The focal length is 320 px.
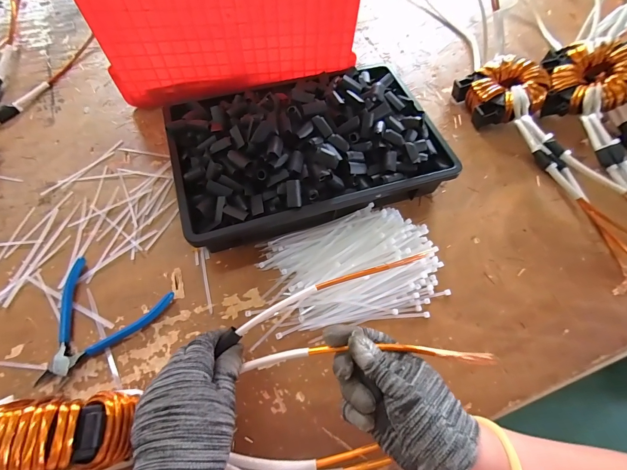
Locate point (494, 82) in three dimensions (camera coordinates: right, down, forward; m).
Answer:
(0.303, -0.256, 0.534)

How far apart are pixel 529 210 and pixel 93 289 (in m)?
0.61

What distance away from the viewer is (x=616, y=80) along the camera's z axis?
48.9 centimetres

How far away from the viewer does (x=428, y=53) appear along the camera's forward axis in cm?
65.0

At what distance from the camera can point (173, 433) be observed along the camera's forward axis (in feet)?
0.74

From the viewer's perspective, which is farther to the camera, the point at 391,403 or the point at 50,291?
the point at 50,291

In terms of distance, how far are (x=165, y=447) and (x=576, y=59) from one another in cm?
75.7

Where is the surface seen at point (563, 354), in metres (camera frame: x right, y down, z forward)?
(0.298, 0.143, 0.379)

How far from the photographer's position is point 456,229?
453 millimetres

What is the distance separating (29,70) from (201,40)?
376mm

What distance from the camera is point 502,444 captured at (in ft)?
0.76

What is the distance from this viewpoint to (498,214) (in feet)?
1.54

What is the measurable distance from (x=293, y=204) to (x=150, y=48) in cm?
32.5

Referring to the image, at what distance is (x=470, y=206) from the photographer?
1.562 ft

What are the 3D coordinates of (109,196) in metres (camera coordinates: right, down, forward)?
(-0.294, -0.056, 0.458)

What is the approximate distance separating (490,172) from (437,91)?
0.649ft

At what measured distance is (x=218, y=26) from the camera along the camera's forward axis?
0.45 m

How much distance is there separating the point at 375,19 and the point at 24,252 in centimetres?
78.0

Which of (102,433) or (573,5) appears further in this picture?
(573,5)

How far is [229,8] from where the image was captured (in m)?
0.43

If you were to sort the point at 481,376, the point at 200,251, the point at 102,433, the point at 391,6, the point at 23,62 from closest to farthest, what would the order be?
the point at 102,433
the point at 481,376
the point at 200,251
the point at 23,62
the point at 391,6

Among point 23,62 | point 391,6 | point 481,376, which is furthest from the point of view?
point 391,6

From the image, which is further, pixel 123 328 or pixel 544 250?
pixel 544 250
